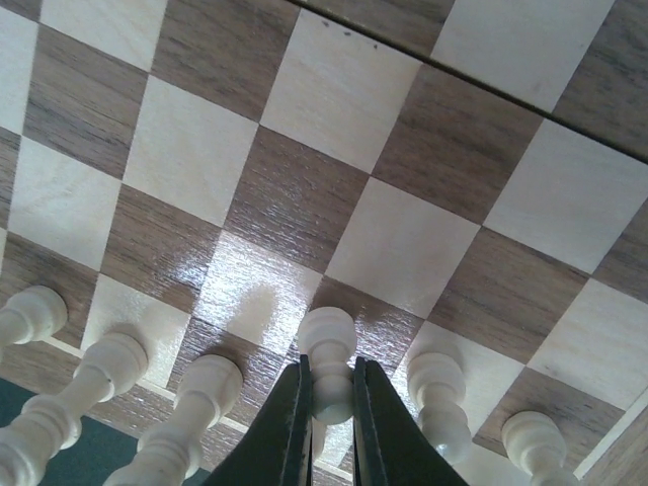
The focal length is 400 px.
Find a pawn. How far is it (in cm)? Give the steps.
Location: (534, 442)
Opposite edges: (511, 461), (565, 443)
Apparent size = sqrt((565 - 511)**2 + (461 - 443)**2) = 57 px
Actual size ~ 1.5 cm
Depth = focal length * actual size / apparent size = 400 * 1.5 / 57 = 10.5 cm
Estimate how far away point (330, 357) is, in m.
0.094
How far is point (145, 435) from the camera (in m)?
0.093
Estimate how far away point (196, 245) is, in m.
0.111
